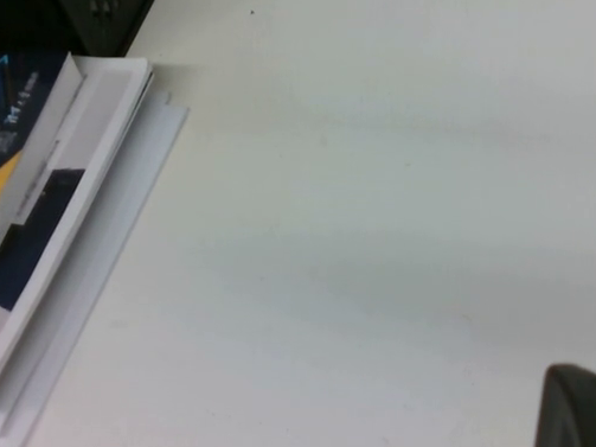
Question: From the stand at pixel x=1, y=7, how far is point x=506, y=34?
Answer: 29.5 cm

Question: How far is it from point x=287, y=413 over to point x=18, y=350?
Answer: 13.5 cm

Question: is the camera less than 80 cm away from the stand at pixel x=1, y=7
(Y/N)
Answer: Y

